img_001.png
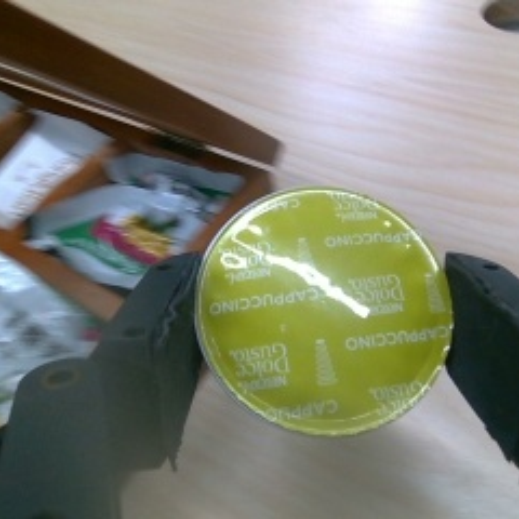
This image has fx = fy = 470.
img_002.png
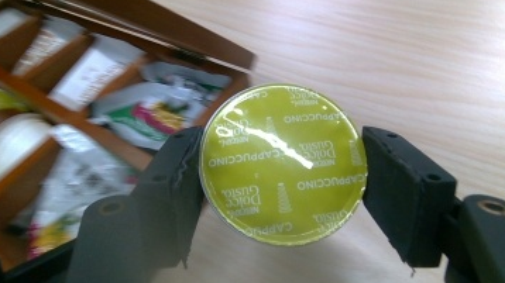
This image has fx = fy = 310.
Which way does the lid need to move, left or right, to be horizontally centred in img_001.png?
right
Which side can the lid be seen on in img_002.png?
left
